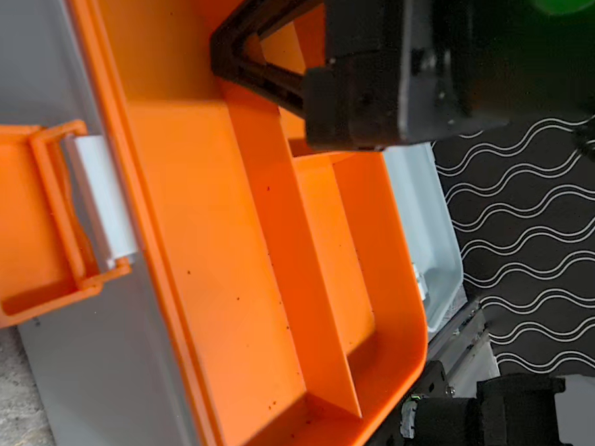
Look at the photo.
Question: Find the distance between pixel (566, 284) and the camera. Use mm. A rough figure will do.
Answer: 636 mm

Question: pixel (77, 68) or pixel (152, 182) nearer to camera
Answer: Pixel (77, 68)

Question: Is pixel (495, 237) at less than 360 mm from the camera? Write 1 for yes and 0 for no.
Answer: 0

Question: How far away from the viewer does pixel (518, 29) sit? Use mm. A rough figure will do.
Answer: 116 mm

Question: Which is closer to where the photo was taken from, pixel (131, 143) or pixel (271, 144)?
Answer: Pixel (131, 143)

